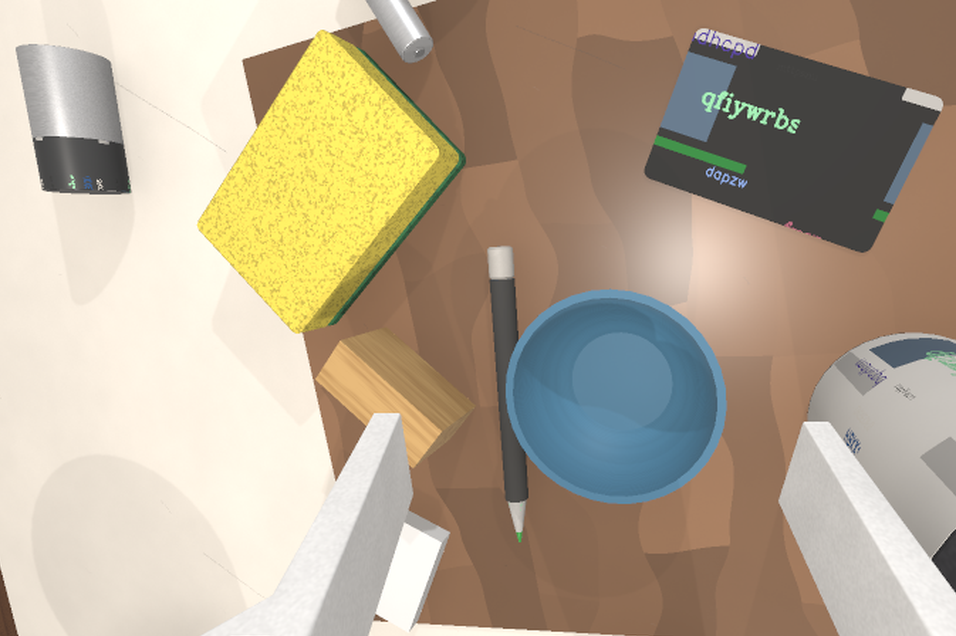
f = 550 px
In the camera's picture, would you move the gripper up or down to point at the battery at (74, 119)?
Direction: up.
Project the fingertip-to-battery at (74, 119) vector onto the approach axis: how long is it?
About 17.2 cm, forward only.
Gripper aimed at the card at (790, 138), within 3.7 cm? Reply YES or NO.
NO
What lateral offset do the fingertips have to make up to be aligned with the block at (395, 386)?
Something like 7.5 cm left.
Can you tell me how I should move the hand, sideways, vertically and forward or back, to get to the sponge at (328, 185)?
Go 10.0 cm left, 2.6 cm up and 12.7 cm forward.
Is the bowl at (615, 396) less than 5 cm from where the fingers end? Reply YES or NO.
NO
